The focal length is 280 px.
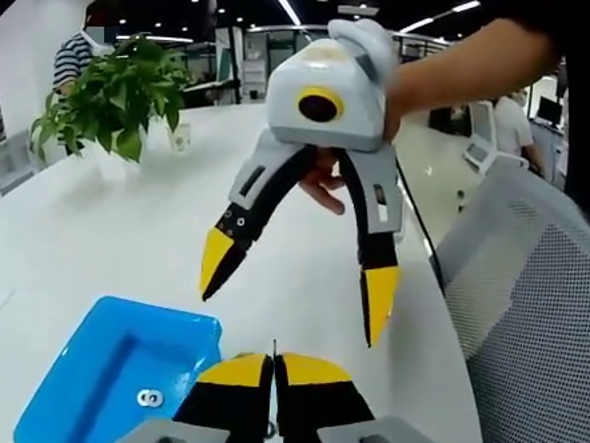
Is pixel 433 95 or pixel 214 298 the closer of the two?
pixel 433 95

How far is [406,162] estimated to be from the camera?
3.106 m

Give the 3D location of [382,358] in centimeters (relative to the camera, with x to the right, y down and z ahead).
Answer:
(8.0, 12.1, 22.3)

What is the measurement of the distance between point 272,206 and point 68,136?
577 mm

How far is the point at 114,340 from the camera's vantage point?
206 mm

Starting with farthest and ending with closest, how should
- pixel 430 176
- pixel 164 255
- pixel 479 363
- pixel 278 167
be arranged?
pixel 430 176 → pixel 164 255 → pixel 479 363 → pixel 278 167

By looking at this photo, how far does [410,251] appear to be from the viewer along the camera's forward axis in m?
0.359

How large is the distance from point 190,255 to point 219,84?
173.2 cm

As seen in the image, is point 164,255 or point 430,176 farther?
point 430,176

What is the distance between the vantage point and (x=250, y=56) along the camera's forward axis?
17.567 feet

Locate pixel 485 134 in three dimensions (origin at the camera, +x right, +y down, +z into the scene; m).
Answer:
(1.414, -0.641, 1.663)

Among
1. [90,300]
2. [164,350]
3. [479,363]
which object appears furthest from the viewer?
[90,300]

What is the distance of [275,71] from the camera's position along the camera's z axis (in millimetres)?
147

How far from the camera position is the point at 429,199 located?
2283mm

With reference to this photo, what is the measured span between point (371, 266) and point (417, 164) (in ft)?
10.682

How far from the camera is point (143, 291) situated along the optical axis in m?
0.286

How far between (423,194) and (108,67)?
2488 millimetres

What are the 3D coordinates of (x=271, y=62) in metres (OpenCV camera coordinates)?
(-0.444, -3.466, 5.419)

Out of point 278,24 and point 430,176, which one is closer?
point 430,176

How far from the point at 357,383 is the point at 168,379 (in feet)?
0.519

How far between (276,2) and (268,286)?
18.487 ft

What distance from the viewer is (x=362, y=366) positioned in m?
0.216

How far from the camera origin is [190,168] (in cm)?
63.5
